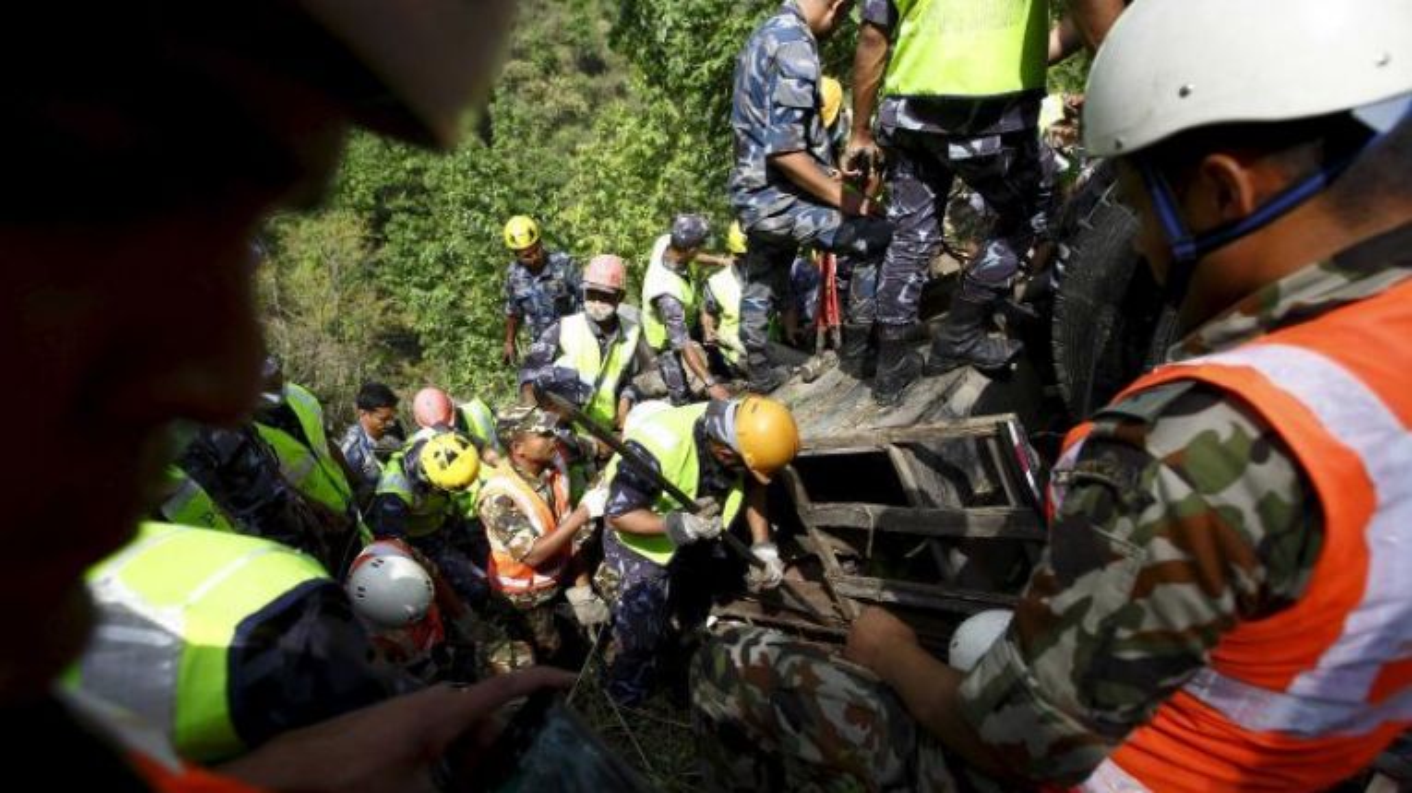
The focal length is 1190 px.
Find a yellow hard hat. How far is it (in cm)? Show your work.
Pixel: (765, 436)
Opposite edges: (757, 397), (772, 476)
Span in pixels = √((772 − 757)² + (476 − 397)²) = 80 px
Real span ≈ 25.0 cm
Depth = focal length × real span ÷ span in pixels = 1190 × 25.0 ÷ 80 = 371.9 cm
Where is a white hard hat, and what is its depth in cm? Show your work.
Pixel: (390, 591)
Opposite edges: (347, 581), (430, 600)
Span in pixels = √((430 − 347)² + (600 − 581)²) = 85 px
Real span ≈ 25.9 cm
Depth = focal length × real span ÷ span in pixels = 1190 × 25.9 ÷ 85 = 362.6 cm
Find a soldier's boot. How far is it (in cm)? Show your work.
Pixel: (971, 334)
Opposite edges: (947, 371), (990, 288)
Span in pixels = √((990 − 947)² + (371 − 288)²) = 93 px
Real span ≈ 27.7 cm
Depth = focal length × real span ÷ span in pixels = 1190 × 27.7 ÷ 93 = 354.4 cm
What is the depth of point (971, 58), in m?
3.24
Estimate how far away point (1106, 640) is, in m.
1.72
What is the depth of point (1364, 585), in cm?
166.6
